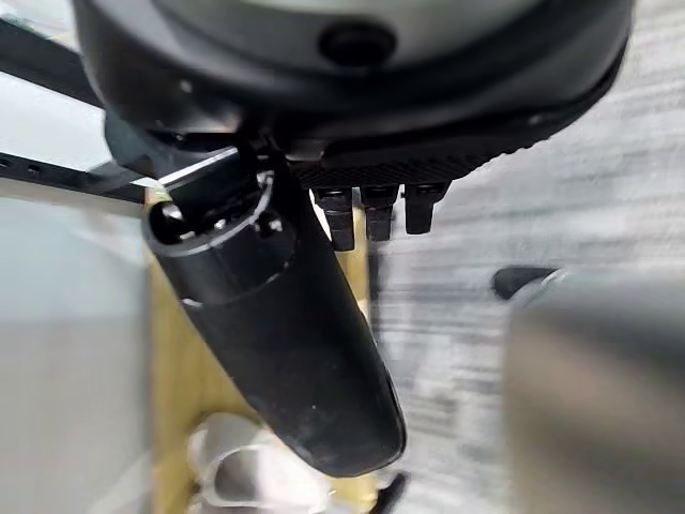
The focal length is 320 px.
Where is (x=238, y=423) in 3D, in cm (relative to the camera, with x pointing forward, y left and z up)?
(46.4, 14.7, -22.4)

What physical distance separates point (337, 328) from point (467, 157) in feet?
0.142

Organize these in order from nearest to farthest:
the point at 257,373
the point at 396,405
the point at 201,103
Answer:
the point at 201,103 → the point at 257,373 → the point at 396,405

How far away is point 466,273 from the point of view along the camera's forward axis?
0.589 metres

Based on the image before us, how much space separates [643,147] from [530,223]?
183 mm

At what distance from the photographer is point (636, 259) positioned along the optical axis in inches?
18.36

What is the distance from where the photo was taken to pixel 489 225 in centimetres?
57.2

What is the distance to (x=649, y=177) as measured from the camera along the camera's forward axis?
47.3 cm

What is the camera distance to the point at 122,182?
39.2cm

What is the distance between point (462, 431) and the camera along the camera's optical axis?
58.8cm

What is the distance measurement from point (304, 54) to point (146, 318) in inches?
20.99

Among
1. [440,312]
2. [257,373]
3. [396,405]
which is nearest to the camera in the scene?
[257,373]

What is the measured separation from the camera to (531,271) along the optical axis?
0.532 meters

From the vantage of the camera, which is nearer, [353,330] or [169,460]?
[353,330]

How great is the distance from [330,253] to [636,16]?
28.94 inches

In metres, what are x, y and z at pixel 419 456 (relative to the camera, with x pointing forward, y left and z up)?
(0.633, -0.154, -0.372)

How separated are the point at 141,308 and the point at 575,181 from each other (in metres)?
0.699

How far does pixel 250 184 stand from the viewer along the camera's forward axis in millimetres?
57

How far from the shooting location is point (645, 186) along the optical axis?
18.68 inches

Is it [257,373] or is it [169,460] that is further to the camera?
[169,460]

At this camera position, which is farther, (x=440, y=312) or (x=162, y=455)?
(x=440, y=312)

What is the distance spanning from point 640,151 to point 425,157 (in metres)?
0.623

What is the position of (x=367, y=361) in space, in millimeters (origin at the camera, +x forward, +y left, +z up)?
(77, -6, -23)
